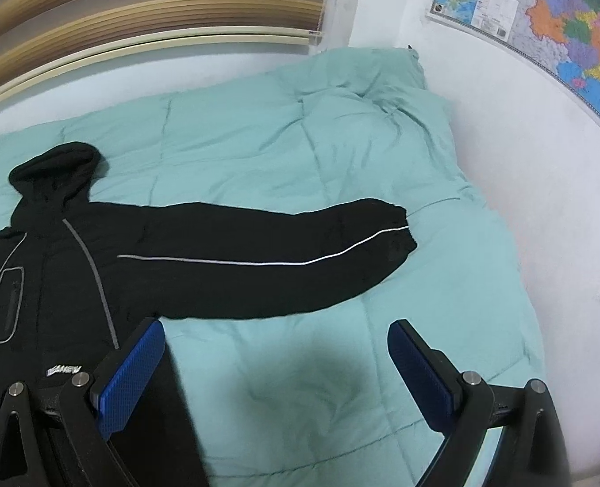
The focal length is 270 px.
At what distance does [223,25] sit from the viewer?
63.6cm

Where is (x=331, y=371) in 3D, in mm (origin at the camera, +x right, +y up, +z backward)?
(49, -191, -371)

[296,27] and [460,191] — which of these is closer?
[460,191]

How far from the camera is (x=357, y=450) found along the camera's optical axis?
0.302 m

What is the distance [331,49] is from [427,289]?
0.834 m

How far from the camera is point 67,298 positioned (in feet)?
1.092

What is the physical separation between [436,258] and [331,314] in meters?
0.192

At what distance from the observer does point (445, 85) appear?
1.985 feet

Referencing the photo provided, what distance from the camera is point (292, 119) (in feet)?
2.152

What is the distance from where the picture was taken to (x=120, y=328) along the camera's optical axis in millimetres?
335

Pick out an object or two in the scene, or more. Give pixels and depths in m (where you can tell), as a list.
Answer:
- long sleeve (279, 258): 0.445 m
- map (545, 6)

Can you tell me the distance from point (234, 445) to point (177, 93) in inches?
35.94

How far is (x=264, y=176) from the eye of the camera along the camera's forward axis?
554 millimetres

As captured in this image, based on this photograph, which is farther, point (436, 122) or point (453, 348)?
point (436, 122)

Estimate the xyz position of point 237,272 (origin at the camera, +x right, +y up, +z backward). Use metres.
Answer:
(-0.099, -0.047, -0.422)

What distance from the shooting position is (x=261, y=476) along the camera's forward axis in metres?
0.262

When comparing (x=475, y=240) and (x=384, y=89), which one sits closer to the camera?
(x=475, y=240)

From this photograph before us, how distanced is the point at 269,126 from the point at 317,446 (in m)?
0.684
